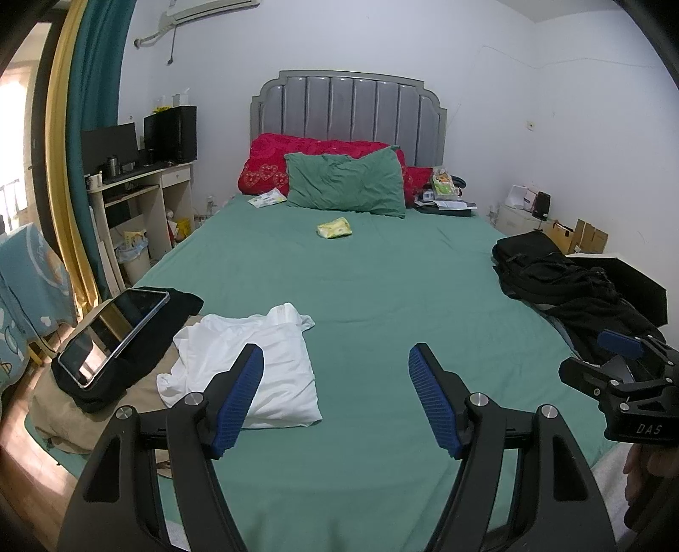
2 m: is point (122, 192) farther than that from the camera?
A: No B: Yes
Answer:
A
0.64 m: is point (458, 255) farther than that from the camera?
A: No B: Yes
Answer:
B
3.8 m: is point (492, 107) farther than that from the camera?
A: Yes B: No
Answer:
B
